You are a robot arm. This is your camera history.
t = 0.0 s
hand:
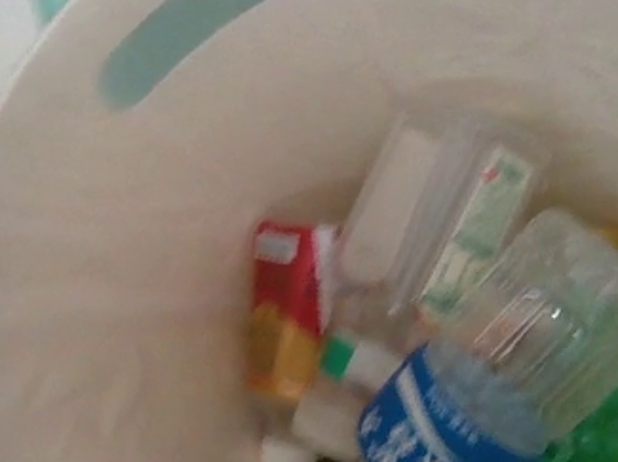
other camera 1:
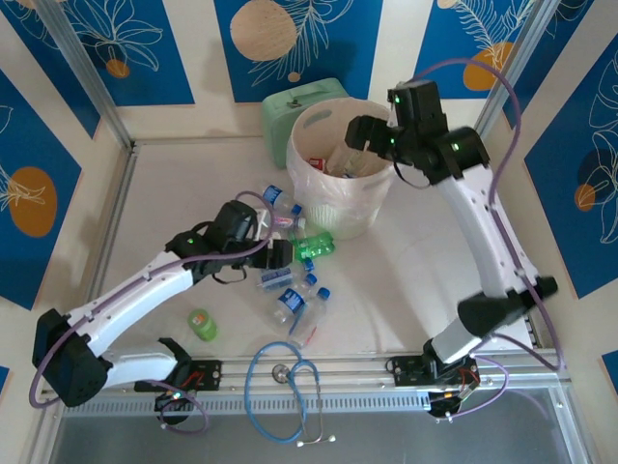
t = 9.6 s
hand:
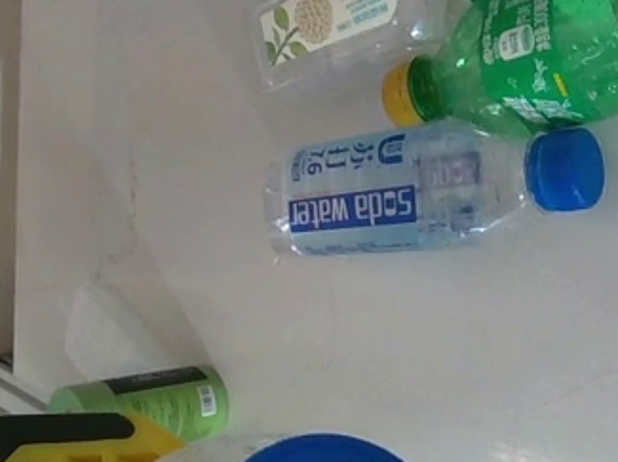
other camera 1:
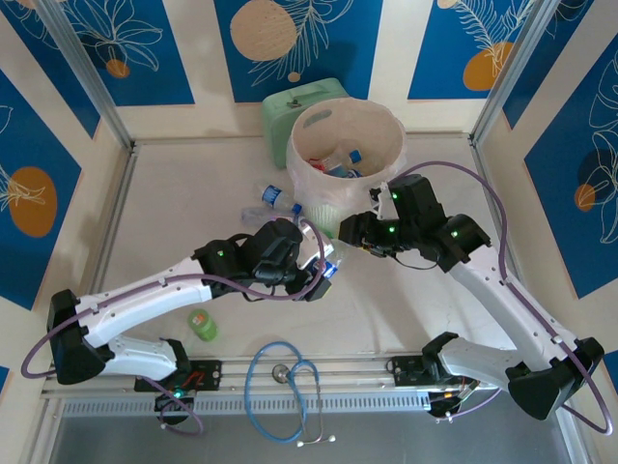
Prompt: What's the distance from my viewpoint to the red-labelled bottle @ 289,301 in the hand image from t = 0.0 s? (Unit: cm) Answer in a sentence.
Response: The z-distance from the camera to the red-labelled bottle @ 289,301 in the hand image from t = 0.0 s is 36.6 centimeters.

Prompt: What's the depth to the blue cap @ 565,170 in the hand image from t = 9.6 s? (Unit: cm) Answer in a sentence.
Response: The camera depth at the blue cap @ 565,170 in the hand image from t = 9.6 s is 28.2 centimeters.

